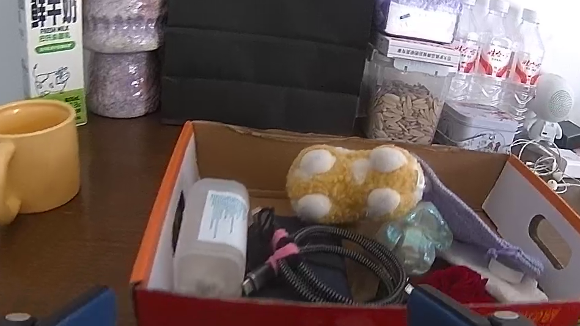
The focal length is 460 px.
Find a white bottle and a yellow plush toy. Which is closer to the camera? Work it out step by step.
White bottle: at (209, 258), depth ≈ 24.9 cm
Yellow plush toy: at (331, 184), depth ≈ 32.2 cm
Compare the depths: 24.9 < 32.2
Closer to the camera: white bottle
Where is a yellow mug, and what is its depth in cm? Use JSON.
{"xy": [29, 142], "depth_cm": 33.8}
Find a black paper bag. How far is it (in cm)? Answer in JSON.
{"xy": [270, 10], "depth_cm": 53.4}
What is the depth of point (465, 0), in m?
0.596
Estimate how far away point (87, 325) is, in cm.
11.2
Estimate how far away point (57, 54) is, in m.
0.499
